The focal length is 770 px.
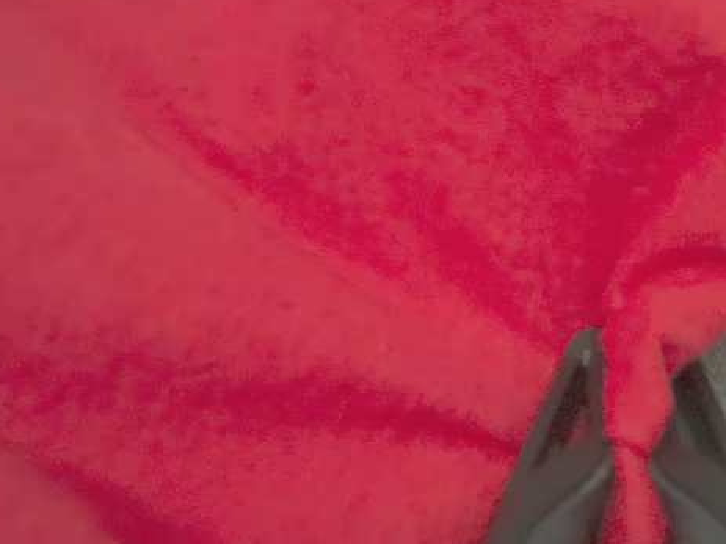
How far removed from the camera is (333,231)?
11.5 cm

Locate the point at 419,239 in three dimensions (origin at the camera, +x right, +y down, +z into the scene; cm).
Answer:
(0.8, -0.5, 10.9)

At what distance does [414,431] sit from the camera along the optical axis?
0.095 meters

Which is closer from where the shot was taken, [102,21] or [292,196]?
[292,196]

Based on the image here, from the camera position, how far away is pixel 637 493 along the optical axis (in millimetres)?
73

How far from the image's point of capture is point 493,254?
10.4cm

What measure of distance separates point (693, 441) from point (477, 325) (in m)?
0.035

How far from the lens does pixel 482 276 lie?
0.343ft

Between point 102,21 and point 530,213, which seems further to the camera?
point 102,21

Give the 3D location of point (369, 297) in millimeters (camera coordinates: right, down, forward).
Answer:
(1, 3, 108)

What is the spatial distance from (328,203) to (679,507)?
2.63 inches

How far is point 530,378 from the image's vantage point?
95mm

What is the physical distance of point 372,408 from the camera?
0.321 ft

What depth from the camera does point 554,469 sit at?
0.250ft

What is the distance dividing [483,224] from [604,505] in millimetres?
44

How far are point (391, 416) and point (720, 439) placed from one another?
0.040 m
